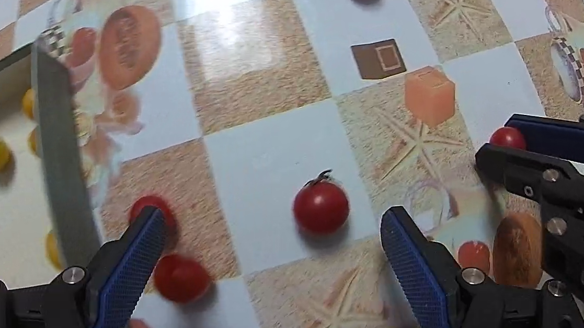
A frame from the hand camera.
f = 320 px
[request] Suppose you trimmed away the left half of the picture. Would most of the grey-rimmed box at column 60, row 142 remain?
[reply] no
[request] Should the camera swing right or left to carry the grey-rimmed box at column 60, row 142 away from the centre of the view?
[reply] right
